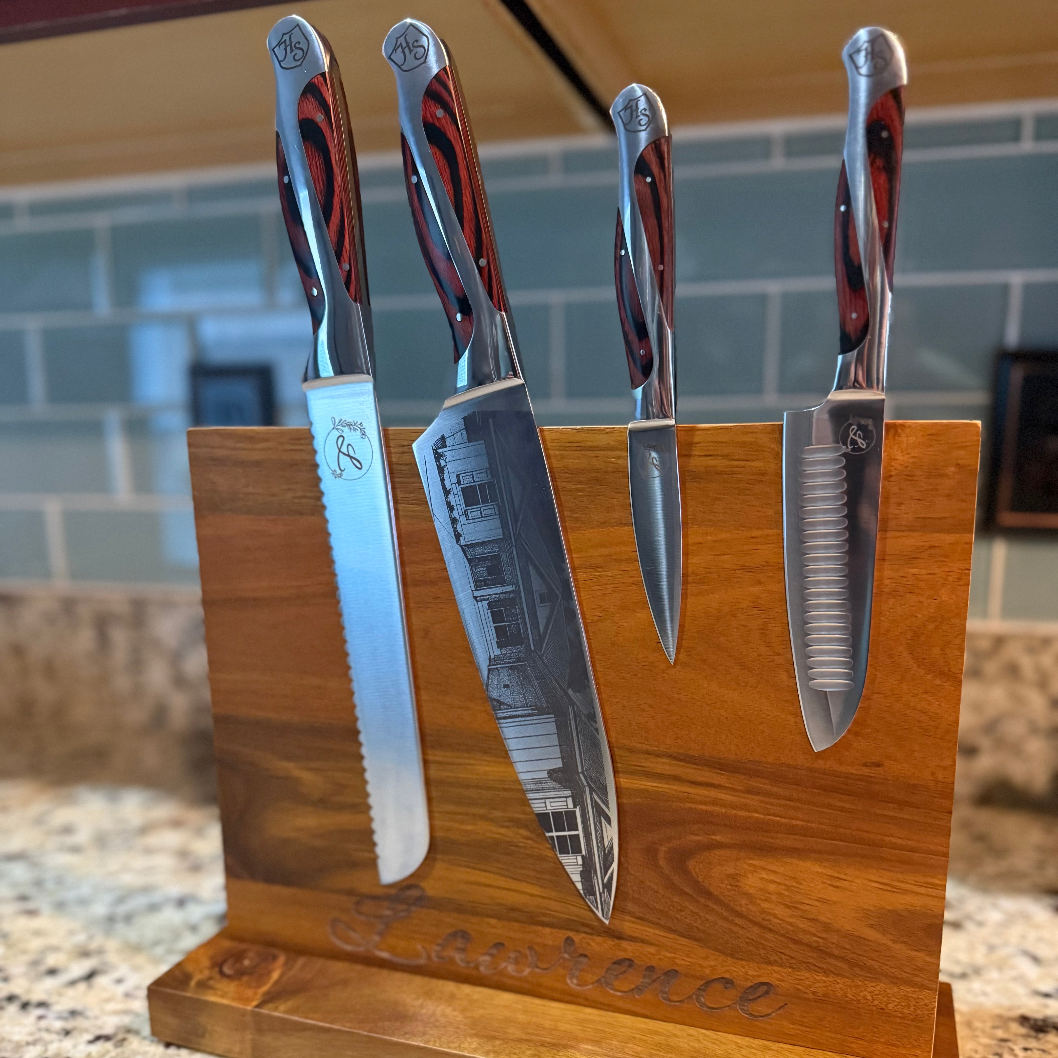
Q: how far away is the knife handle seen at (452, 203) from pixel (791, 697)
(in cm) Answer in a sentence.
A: The distance separating pixel (791, 697) and the knife handle seen at (452, 203) is roughly 21.1 cm.
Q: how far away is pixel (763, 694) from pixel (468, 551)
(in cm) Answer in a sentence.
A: The distance separating pixel (468, 551) and pixel (763, 694) is roughly 11.7 cm.
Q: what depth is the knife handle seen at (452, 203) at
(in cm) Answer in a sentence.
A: Relative to the camera, the knife handle seen at (452, 203) sits at a depth of 43.4 cm.
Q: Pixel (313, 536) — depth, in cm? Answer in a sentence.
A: From the lens, pixel (313, 536) is about 47.3 cm away.
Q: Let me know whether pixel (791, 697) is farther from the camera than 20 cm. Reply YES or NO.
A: YES
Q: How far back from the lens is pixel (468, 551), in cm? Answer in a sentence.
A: Judging by eye, pixel (468, 551) is 44.8 cm from the camera.
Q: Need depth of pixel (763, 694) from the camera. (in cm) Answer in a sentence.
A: The depth of pixel (763, 694) is 42.9 cm.
